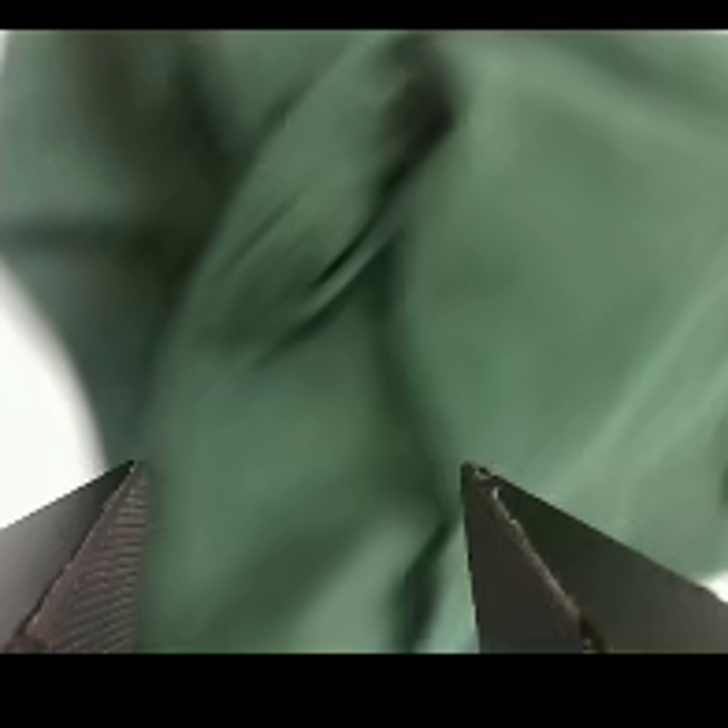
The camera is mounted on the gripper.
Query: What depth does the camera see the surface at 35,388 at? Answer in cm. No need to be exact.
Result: Around 18 cm
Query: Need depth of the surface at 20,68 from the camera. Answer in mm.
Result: Around 167 mm
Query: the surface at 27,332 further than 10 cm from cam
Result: Yes
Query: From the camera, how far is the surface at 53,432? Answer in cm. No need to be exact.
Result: Around 19 cm
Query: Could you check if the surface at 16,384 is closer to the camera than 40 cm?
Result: Yes
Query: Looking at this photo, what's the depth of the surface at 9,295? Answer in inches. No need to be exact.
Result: Around 7 in
